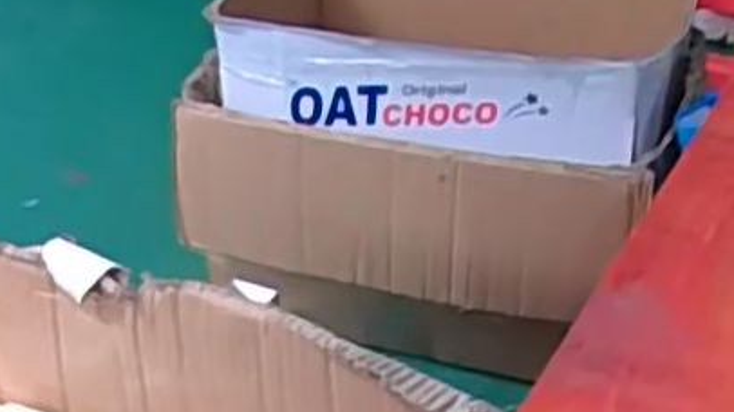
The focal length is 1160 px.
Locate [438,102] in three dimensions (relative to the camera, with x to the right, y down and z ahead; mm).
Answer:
(87, -126, 1427)

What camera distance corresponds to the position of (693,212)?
0.54 m

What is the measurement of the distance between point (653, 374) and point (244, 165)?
1.08 meters

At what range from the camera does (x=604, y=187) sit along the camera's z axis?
52.84 inches

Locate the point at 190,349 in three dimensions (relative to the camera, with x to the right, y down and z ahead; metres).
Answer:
(-0.096, 0.079, 0.635)

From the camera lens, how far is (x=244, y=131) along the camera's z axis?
147.4 cm

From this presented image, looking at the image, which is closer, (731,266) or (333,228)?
(731,266)

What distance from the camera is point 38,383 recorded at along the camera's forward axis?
0.72 m

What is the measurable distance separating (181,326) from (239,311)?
46mm

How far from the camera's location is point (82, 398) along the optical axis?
2.314 ft

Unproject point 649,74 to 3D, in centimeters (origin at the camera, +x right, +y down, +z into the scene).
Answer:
(32.3, -14.9, 133.9)

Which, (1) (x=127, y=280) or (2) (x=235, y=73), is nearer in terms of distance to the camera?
(1) (x=127, y=280)

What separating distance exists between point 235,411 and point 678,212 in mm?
262

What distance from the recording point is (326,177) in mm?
1427

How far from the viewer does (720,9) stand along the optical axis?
7.453 ft

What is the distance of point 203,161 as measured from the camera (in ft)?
4.98

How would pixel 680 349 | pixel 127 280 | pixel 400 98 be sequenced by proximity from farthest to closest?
1. pixel 400 98
2. pixel 127 280
3. pixel 680 349

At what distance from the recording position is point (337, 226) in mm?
1456

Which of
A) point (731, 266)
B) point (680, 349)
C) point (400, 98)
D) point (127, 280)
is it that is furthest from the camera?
point (400, 98)

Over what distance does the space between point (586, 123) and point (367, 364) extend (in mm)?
903

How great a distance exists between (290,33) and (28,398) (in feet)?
2.71

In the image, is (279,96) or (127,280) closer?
(127,280)

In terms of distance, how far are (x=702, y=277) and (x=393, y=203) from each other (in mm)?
927
